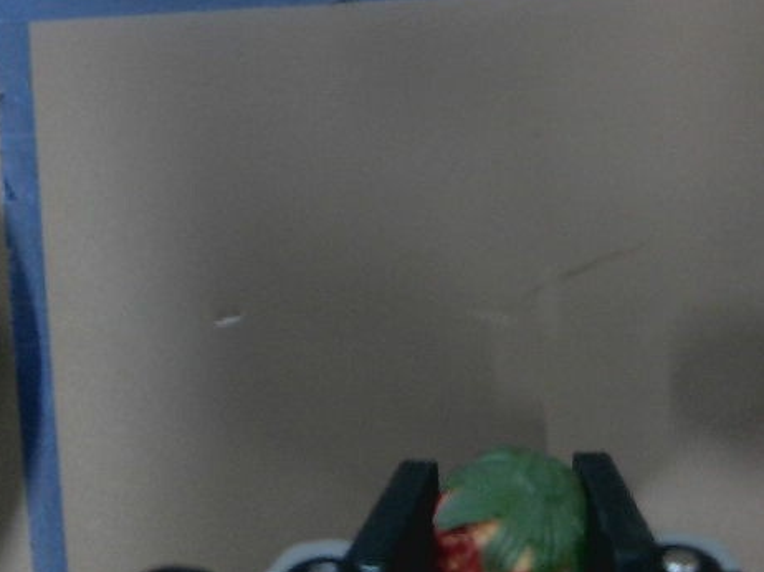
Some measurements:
In this image, is the strawberry at (510, 516) less than 1.9 in from the tips of the fingers? True or false?
True.
